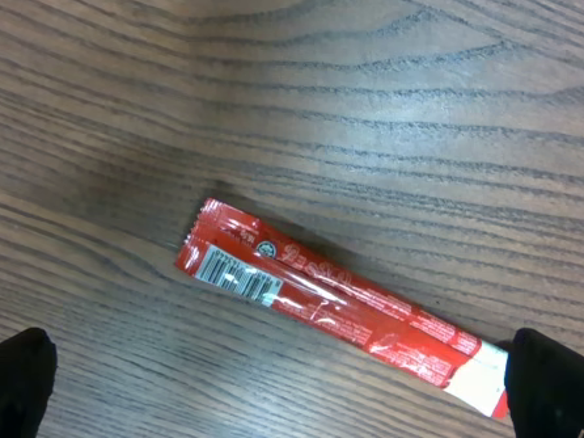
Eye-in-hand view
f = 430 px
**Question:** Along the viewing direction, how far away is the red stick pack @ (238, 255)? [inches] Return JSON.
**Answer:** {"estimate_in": 6.6}

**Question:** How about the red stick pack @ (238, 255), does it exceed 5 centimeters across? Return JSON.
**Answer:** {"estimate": false}

